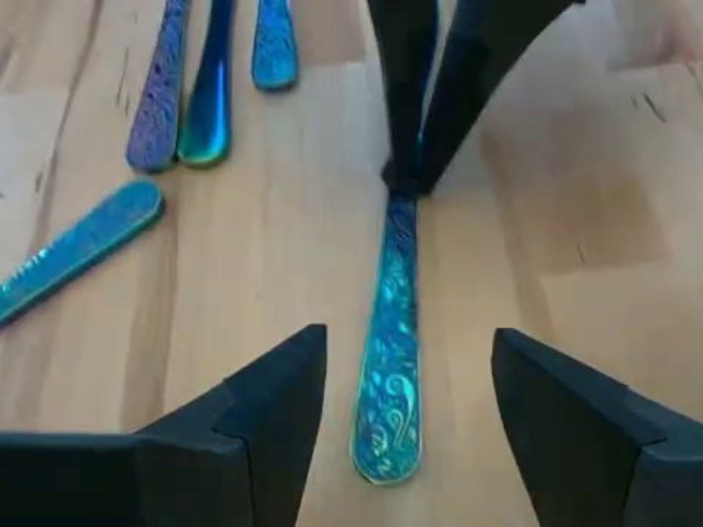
How far is the spot at (123, 305) to the spot at (488, 281)?
[A] 74.9 cm
[B] 22.5 cm
[C] 41.0 cm
[D] 12.3 cm
Answer: [D]
distance from camera to the spot at (488, 281)?
[A] 15.2 cm
[B] 26.9 cm
[C] 47.6 cm
[D] 84.1 cm
Answer: [A]
Any idea how far the spot at (120, 293) is from the spot at (27, 249)?
[A] 16.0 cm
[B] 4.5 cm
[C] 30.0 cm
[D] 8.5 cm
Answer: [B]
Find the distance between the spot at (514, 218) and the camera.
[A] 16.1 cm
[B] 41.1 cm
[C] 25.8 cm
[D] 10.1 cm
Answer: [A]
